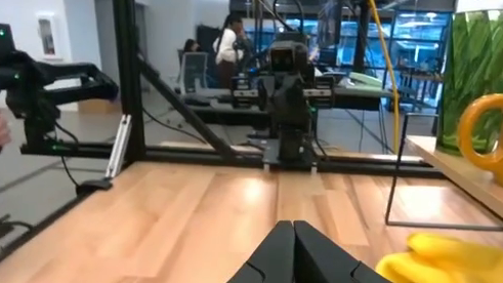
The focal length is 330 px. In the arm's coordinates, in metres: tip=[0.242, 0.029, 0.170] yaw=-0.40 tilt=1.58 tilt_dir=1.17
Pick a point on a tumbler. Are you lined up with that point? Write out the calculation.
Tumbler: pixel (493, 62)
Spot straight below the gripper: below the image
Offset right in the image ≈ 0.230 m
Offset up in the image ≈ 0.273 m
Image right, in the arm's axes = (cos(yaw), sin(yaw)) = (cos(-0.40), sin(-0.40)) = (0.921, -0.389)
Image up, in the arm's axes = (-sin(yaw), cos(yaw)) = (0.389, 0.921)
Move = offset right * image right + offset up * image up = 0.230 * (0.921, -0.389) + 0.273 * (0.389, 0.921) = (0.318, 0.162) m
New position = tip + move = (0.242, 0.029) + (0.318, 0.162) = (0.560, 0.191) m
Distance to move = sqrt(0.318^2 + 0.162^2) = 0.357 m
Lined up (within 0.02 m)? 0.357 >= 0.02, so no
